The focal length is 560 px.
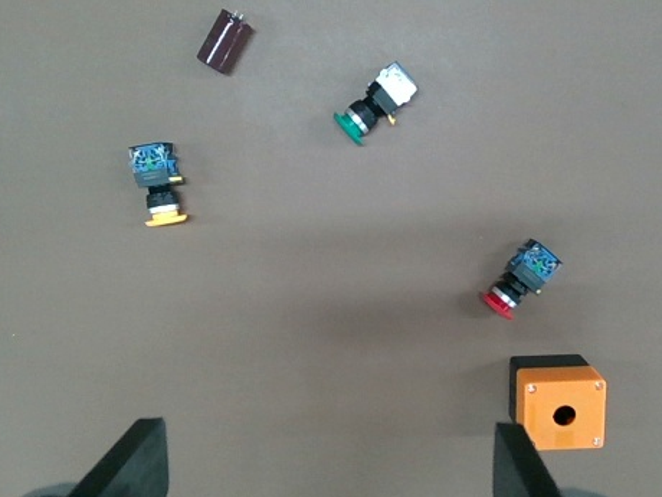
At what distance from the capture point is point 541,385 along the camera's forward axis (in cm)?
51.4

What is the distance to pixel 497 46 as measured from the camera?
510 millimetres

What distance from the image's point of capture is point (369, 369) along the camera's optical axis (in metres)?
0.59

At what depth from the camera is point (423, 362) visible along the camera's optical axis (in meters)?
0.58

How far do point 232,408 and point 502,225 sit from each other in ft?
1.13

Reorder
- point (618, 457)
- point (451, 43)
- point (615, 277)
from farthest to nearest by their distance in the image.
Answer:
point (618, 457), point (615, 277), point (451, 43)

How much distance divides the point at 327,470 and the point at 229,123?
1.262 feet

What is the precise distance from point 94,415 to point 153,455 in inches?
21.31

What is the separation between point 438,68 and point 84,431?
1.764 feet

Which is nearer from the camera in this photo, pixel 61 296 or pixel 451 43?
pixel 451 43

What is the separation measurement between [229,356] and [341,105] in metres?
0.28

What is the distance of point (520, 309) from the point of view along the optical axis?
56.2 cm

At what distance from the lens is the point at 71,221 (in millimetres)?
584

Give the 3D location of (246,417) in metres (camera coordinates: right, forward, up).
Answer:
(-0.090, 0.614, -0.182)

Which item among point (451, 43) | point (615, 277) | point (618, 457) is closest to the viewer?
point (451, 43)

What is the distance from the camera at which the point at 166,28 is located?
0.53m

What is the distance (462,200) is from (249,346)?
10.53 inches

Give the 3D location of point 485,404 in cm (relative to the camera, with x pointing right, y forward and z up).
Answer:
(16.6, 58.8, -16.6)

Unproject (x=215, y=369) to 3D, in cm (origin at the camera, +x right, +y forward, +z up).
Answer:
(-12.2, 60.6, -12.8)

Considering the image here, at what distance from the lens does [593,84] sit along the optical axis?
0.51 metres

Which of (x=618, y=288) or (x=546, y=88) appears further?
(x=618, y=288)

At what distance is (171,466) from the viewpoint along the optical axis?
24.98 inches

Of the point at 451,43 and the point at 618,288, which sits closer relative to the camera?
the point at 451,43
